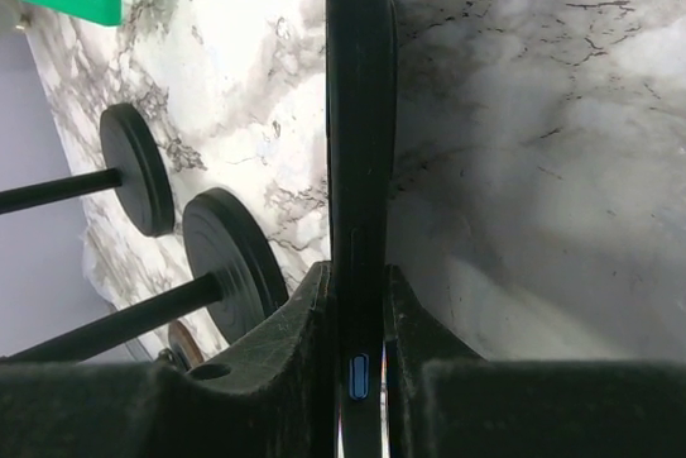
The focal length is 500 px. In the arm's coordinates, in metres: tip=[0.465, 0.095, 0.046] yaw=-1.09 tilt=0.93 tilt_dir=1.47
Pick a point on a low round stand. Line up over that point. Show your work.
Low round stand: pixel (135, 170)
Spot straight below the gripper: (431, 241)
Gap right in the picture ~ -0.285 m
Gap up in the picture ~ -0.042 m (measured parallel to the ground, though from here the point appears above the landing spot)
Picture right, in the arm's axes = (cos(yaw), sin(yaw)) = (cos(-1.09), sin(-1.09)) = (0.462, -0.887)
Picture up, in the arm's axes = (-sin(yaw), cos(yaw)) = (0.887, 0.462)
Move = gap right * picture right + gap up * picture up = -0.285 * (0.462, -0.887) + (-0.042) * (0.887, 0.462) = (-0.169, 0.233) m
Target = tip + move = (0.465, 0.095) + (-0.169, 0.233) = (0.296, 0.328) m
Distance to move = sqrt((-0.169)**2 + 0.233**2) = 0.288 m
Lined up before moving (within 0.02 m)? 0.288 >= 0.02, so no
